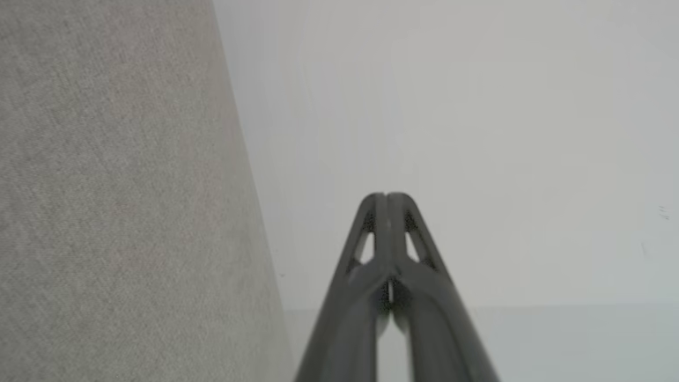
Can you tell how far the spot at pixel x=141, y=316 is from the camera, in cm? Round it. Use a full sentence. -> The spot at pixel x=141, y=316 is at a depth of 24 centimetres.
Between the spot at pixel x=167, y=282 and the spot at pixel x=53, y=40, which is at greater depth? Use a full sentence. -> Seen from the camera, of the spot at pixel x=167, y=282 and the spot at pixel x=53, y=40 the further one is the spot at pixel x=167, y=282.
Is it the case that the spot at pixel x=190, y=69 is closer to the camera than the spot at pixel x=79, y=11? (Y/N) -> N.
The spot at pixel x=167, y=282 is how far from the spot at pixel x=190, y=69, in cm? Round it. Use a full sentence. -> Taking depth into account, the spot at pixel x=190, y=69 and the spot at pixel x=167, y=282 are 13 centimetres apart.
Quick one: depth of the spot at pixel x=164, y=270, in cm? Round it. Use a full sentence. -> From where the picture was taken, the spot at pixel x=164, y=270 is about 26 centimetres away.
